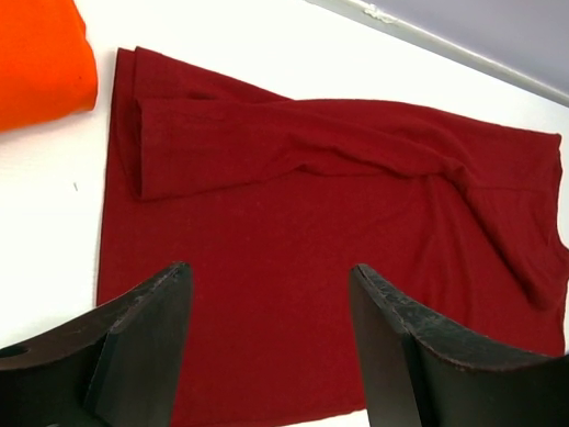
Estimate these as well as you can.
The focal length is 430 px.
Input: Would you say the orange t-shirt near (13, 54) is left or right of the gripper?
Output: Left
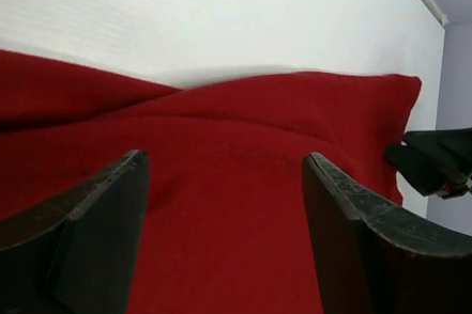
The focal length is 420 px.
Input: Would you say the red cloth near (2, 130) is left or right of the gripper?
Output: Left
